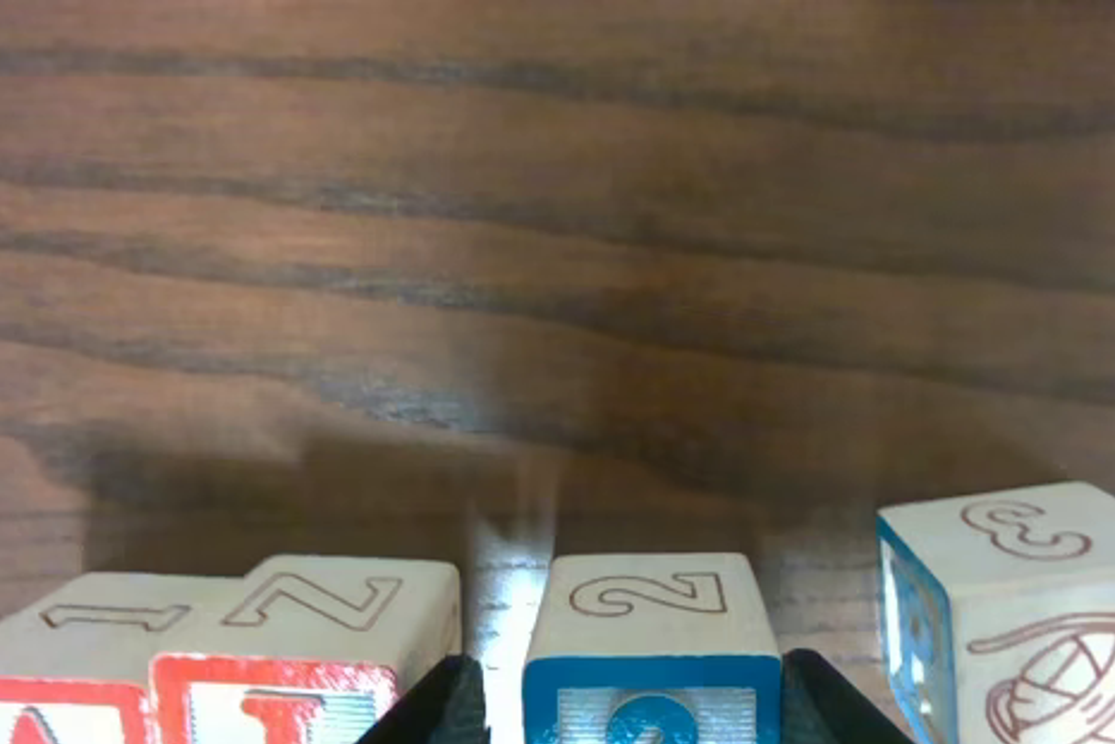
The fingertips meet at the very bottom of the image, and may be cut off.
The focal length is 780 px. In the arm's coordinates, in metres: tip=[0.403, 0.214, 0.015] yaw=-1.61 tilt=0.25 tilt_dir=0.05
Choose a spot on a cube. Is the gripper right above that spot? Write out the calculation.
Cube: at (652, 682)
Spot straight below the gripper: (618, 712)
Error right in the image ≈ 0.004 m
Error up in the image ≈ 0.008 m
Image right, in the arm's axes = (cos(yaw), sin(yaw)) = (cos(-1.61), sin(-1.61)) = (-0.039, -0.999)
Image up, in the arm's axes = (-sin(yaw), cos(yaw)) = (0.999, -0.039)
Move = error right × image right + error up × image up = 0.004 × (-0.039, -0.999) + 0.008 × (0.999, -0.039) = (0.008, -0.004) m
Goal = tip + move = (0.403, 0.214) + (0.008, -0.004) = (0.411, 0.210) m
Length of the move = √(0.008² + (-0.004)²) = 0.009 m
Lined up (within 0.02 m)? 0.009 < 0.02, so yes
